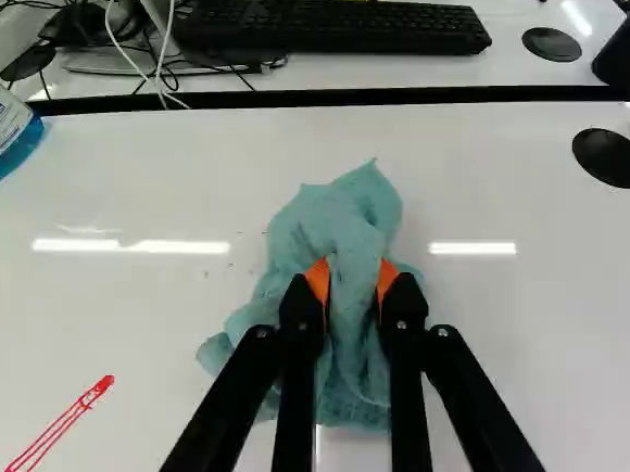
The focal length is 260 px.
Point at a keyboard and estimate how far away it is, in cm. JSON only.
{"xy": [278, 24], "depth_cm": 35.7}
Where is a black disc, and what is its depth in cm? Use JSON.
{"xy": [551, 43], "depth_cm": 38.6}
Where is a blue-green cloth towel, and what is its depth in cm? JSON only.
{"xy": [343, 221], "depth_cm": 17.4}
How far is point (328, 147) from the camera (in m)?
0.306
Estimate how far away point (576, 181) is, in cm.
28.3
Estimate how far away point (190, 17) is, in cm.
36.3
